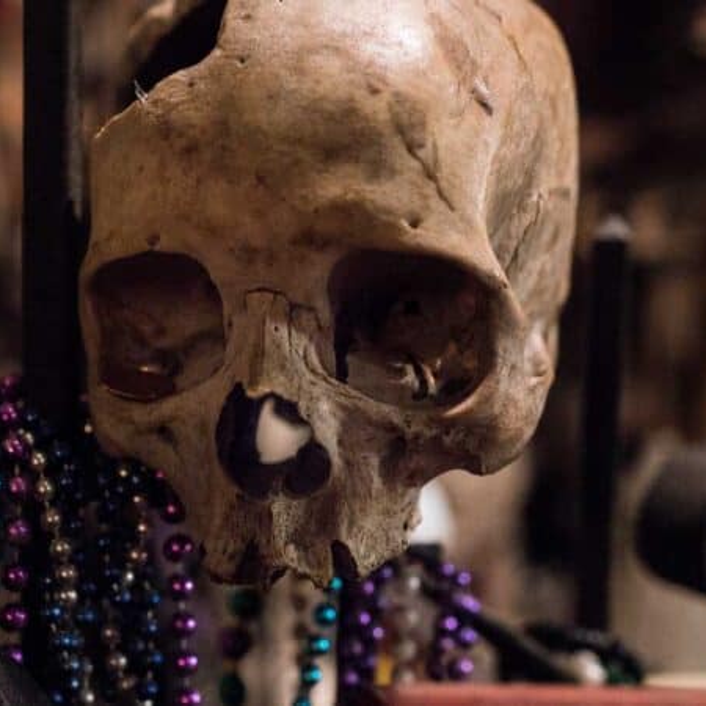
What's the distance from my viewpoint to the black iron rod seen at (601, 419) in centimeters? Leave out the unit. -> 54.9
